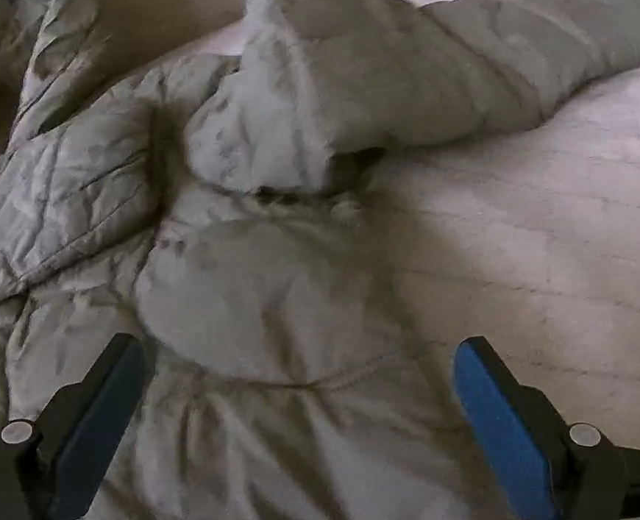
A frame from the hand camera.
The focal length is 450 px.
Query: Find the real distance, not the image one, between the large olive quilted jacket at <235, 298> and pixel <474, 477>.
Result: 12.3 centimeters
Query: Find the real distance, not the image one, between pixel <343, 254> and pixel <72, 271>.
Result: 15.1 centimeters
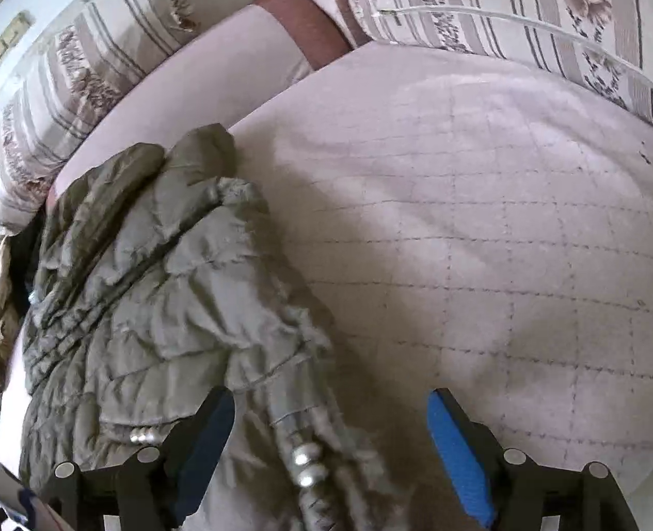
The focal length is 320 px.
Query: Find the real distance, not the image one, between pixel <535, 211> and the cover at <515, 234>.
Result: 2.5 centimeters
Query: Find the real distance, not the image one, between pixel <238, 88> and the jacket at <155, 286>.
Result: 48.1 centimeters
